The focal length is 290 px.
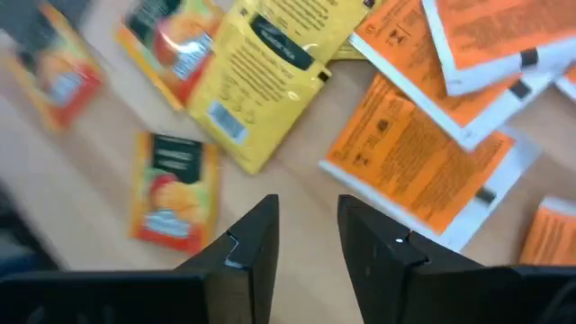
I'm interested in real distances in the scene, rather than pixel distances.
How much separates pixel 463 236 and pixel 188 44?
0.19 meters

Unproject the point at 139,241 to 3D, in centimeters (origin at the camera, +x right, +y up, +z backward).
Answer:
(-10.6, -5.8, -21.1)

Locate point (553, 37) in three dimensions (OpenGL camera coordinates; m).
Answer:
(0.115, 0.053, -0.124)

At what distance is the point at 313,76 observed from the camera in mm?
154

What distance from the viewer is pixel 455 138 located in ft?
0.46

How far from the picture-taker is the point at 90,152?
221 mm

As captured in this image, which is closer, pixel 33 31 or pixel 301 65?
pixel 301 65

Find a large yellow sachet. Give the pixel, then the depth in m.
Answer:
[269,62], 0.162 m

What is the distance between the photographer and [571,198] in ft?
0.44

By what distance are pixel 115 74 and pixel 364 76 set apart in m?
0.17

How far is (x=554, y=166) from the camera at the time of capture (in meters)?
0.14

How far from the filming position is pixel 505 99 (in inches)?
5.22

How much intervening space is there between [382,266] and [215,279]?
0.05 metres

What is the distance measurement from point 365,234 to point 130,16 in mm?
215

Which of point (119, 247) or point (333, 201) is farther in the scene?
point (119, 247)

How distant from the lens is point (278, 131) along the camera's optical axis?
16.6 cm

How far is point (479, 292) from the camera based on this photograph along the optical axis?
0.04 meters

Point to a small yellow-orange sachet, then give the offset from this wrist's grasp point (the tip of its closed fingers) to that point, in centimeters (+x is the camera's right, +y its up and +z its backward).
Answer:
[171,188], offset (-8.7, 0.1, -8.6)
